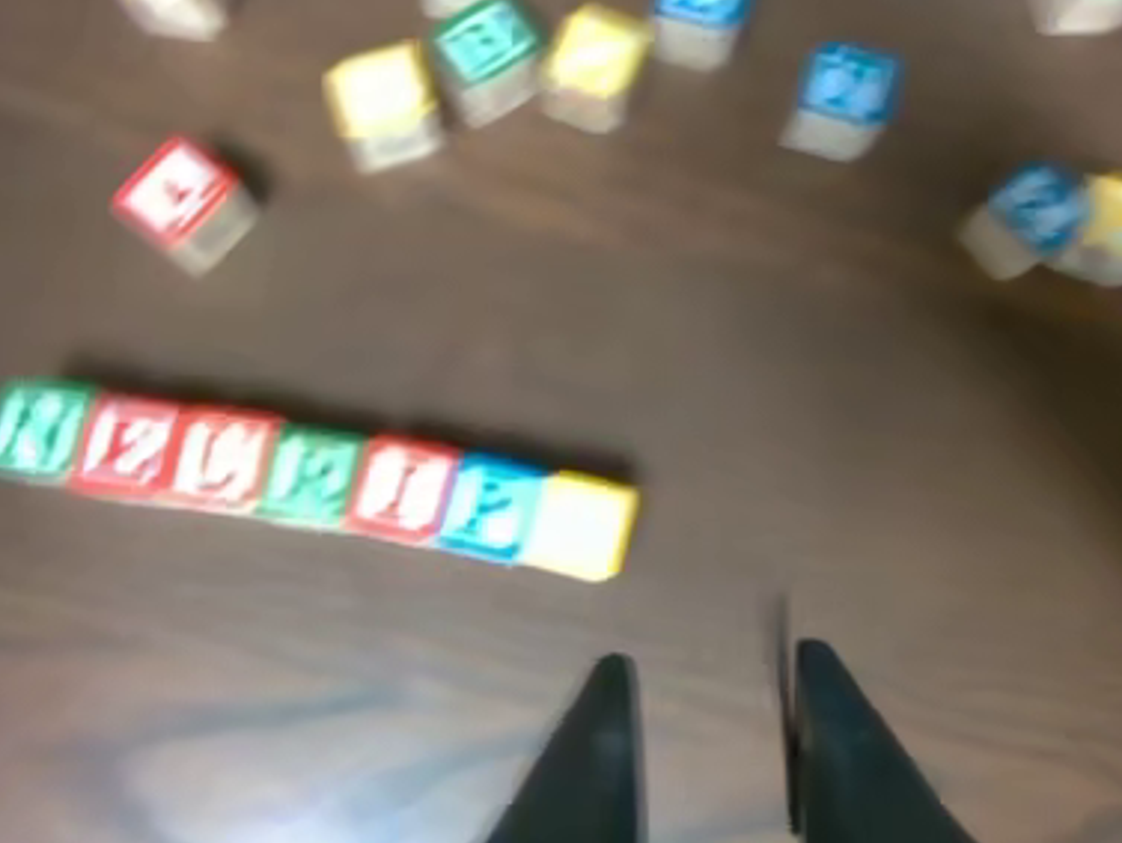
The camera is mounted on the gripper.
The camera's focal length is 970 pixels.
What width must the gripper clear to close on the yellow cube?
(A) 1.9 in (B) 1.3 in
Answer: (B) 1.3 in
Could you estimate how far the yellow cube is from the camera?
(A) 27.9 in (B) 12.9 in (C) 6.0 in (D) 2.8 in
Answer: (B) 12.9 in
